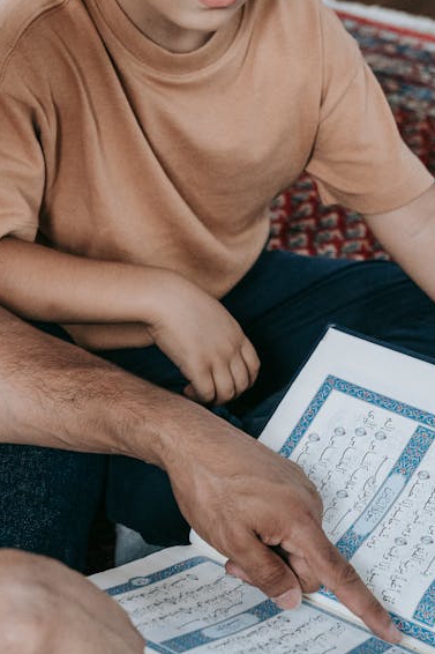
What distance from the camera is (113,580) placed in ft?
2.87

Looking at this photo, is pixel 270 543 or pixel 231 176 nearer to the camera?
pixel 270 543

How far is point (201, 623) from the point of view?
0.85m

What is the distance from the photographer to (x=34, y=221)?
44.1 inches

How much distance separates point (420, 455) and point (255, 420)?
0.72ft

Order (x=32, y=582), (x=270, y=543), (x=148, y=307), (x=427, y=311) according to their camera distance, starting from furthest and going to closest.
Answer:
(x=427, y=311)
(x=148, y=307)
(x=270, y=543)
(x=32, y=582)

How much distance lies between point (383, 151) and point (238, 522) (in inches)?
18.4

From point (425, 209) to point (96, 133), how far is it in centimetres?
31

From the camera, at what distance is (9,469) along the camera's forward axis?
3.41 ft

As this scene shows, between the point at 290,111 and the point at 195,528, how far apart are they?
441mm

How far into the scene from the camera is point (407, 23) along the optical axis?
2277 millimetres

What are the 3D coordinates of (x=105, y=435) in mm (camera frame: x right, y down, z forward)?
(-80, 77, 966)

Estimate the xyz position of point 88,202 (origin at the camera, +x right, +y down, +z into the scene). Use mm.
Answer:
(-114, -110, 1179)

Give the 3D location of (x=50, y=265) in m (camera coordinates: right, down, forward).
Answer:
(-0.14, -0.05, 1.11)

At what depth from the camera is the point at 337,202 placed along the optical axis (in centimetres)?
127

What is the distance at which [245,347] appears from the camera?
1127 mm

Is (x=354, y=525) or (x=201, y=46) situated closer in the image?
(x=354, y=525)

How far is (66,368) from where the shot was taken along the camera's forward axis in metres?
0.99

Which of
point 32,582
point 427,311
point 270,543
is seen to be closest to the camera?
point 32,582

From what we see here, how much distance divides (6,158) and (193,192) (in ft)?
0.64

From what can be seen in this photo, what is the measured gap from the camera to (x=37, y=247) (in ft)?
3.68

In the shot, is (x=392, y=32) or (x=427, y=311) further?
(x=392, y=32)

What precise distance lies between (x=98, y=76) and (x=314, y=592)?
0.49 meters
